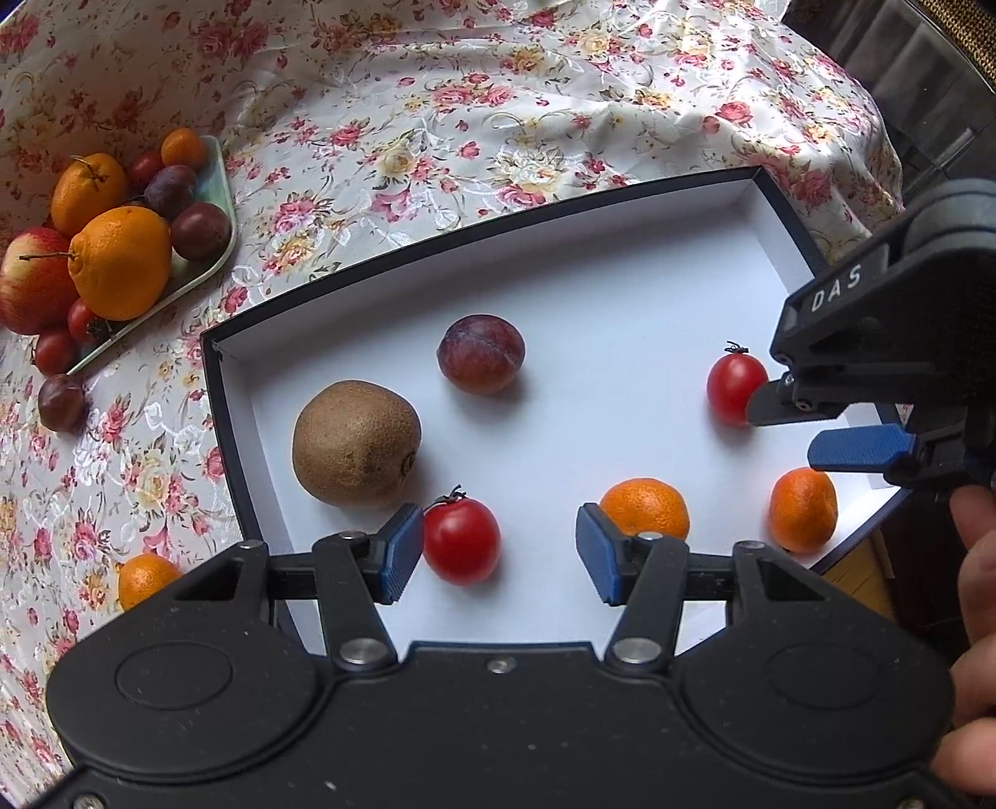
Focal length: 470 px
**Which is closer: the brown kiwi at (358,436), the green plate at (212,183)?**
The brown kiwi

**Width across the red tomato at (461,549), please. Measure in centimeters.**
3.7 centimeters

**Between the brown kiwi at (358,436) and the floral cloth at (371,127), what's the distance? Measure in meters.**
0.225 meters

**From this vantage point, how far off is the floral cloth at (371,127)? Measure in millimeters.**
265 millimeters

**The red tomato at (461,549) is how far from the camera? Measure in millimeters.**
176 millimeters

